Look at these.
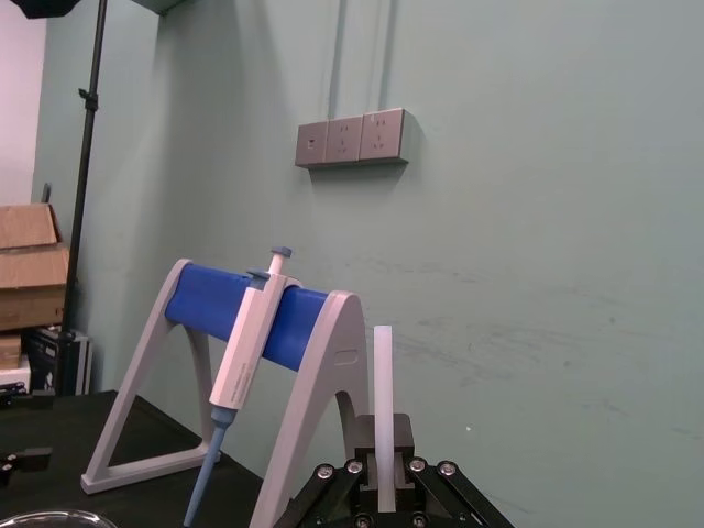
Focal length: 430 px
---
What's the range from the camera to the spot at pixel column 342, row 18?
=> 892 millimeters
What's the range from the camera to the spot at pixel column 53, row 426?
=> 619 millimeters
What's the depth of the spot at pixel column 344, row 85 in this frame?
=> 877 millimeters
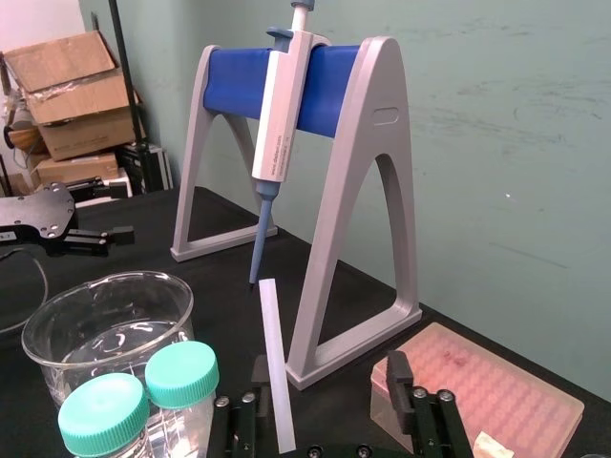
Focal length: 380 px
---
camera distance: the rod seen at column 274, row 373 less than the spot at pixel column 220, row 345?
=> yes
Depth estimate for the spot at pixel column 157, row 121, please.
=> 1640 millimeters
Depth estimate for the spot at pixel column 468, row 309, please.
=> 708 millimeters
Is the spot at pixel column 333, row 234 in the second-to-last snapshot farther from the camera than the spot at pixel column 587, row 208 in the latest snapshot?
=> yes
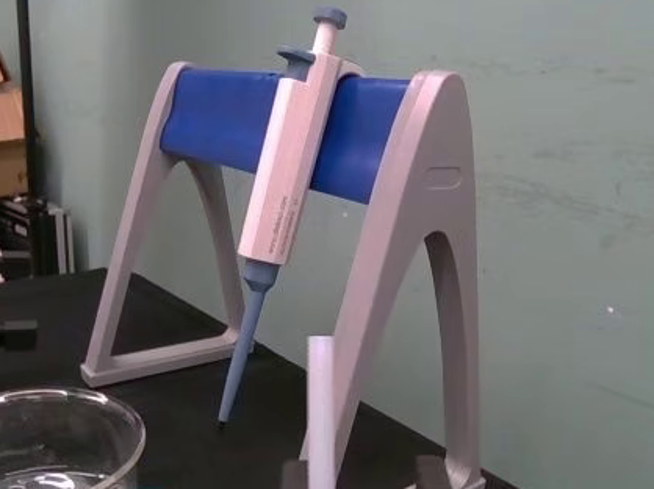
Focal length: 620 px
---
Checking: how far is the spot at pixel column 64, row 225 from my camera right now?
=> 1638 millimeters
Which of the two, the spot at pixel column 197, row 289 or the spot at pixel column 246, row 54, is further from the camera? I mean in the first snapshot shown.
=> the spot at pixel column 246, row 54
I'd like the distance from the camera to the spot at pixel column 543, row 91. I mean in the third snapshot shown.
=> 661 millimeters
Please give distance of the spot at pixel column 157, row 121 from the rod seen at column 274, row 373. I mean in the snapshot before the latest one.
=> 1713 millimeters
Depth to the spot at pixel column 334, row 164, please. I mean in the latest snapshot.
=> 345 millimeters
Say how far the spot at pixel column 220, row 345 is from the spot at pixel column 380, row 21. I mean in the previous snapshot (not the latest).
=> 619 millimeters
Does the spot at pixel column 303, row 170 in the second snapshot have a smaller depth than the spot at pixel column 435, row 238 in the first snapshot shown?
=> no
